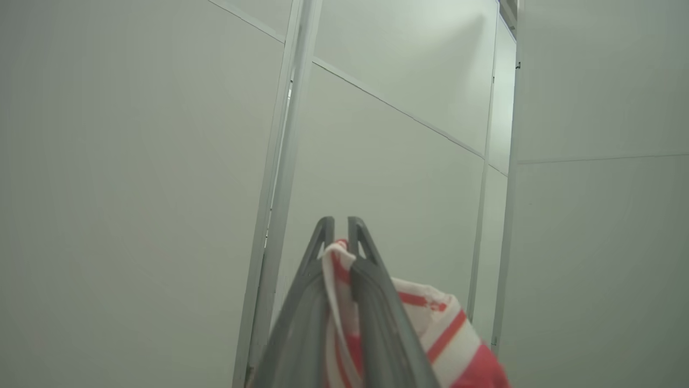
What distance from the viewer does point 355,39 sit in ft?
2.299

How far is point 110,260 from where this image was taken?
417 millimetres

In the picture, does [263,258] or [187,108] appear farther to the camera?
[263,258]

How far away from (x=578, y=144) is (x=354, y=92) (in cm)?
65.7

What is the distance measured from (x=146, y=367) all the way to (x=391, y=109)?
850 millimetres

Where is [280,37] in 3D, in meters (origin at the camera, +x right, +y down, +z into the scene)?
(-0.144, -0.376, 0.581)

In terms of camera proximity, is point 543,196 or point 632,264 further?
point 543,196

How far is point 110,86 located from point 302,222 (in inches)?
17.00

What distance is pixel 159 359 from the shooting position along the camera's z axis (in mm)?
466

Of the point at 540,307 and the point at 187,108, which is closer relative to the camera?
the point at 187,108

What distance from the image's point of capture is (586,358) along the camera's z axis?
0.663 metres

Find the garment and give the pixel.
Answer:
(441, 328)

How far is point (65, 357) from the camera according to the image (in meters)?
0.378

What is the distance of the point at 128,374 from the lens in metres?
0.435

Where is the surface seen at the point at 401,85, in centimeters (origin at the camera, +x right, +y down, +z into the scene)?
(17.6, -37.7, 82.0)

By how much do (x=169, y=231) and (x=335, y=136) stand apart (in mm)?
430

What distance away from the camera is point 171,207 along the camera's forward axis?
472mm

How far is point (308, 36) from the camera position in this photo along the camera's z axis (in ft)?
2.005
